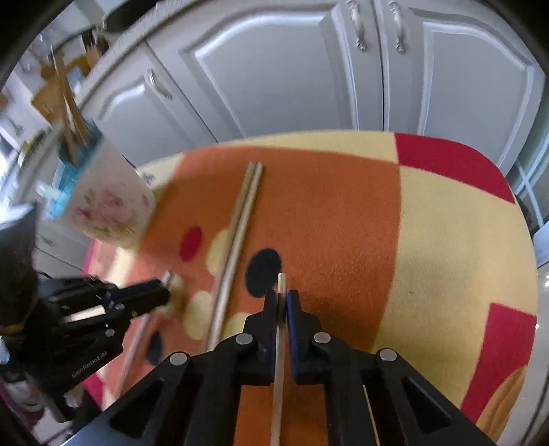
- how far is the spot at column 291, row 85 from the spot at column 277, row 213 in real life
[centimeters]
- Somewhere around 34.9 cm.
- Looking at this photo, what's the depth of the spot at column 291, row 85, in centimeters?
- Roughly 34.4 cm.
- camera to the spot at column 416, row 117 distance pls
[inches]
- 12.8 in from the camera.
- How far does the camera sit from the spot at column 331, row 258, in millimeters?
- About 139 mm from the camera.
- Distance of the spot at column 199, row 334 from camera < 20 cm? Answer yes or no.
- Yes.
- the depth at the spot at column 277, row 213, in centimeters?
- The camera is 16.7 cm from the spot at column 277, row 213.
